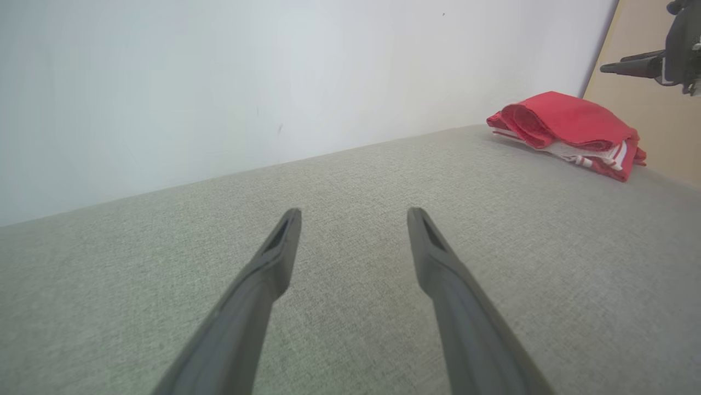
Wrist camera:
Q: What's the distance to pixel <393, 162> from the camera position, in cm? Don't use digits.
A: thirty-three centimetres
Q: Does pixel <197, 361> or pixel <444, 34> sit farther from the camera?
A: pixel <444, 34>
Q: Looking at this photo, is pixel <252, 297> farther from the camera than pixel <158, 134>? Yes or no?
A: no
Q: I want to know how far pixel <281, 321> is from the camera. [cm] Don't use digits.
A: fourteen centimetres
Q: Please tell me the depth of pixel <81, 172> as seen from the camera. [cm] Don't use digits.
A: thirty-six centimetres
